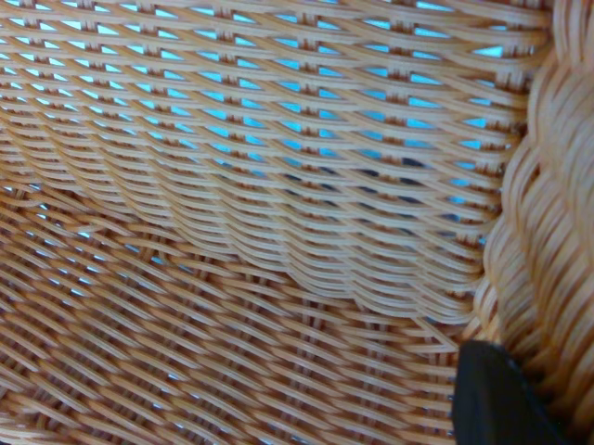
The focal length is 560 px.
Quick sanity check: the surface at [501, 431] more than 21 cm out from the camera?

No.

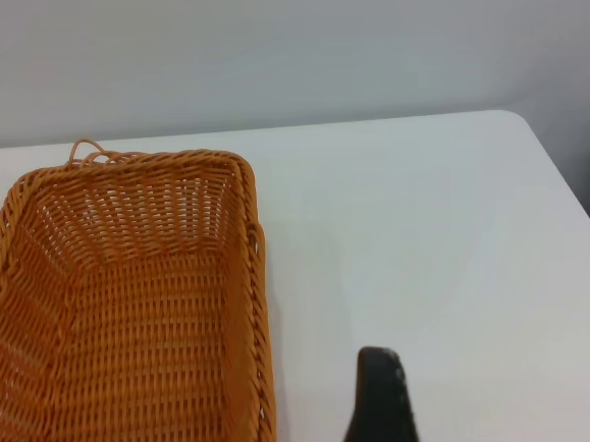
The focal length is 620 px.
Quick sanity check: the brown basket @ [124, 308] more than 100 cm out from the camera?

No.

